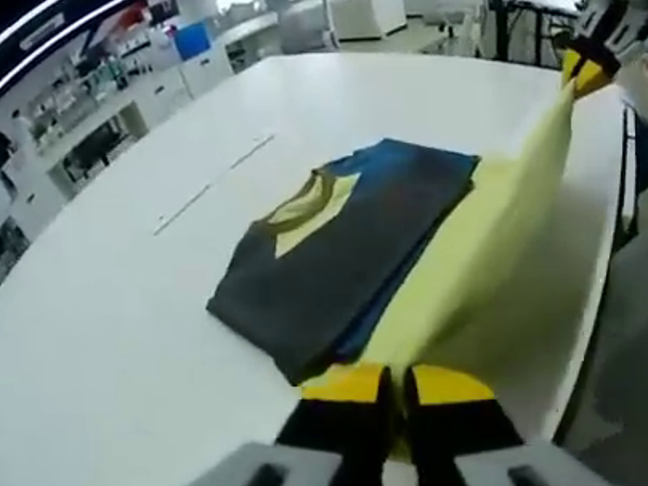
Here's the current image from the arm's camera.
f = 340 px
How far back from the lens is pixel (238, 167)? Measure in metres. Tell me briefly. Depth: 0.582m.
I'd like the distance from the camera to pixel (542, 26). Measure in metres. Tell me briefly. 1.330m from the camera.
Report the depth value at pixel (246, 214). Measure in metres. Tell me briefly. Roughly 0.475m.
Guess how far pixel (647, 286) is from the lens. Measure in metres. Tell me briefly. 0.174m or so.
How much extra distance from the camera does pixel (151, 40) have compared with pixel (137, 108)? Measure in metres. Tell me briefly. Pixel (151, 40) is 0.418m farther back.
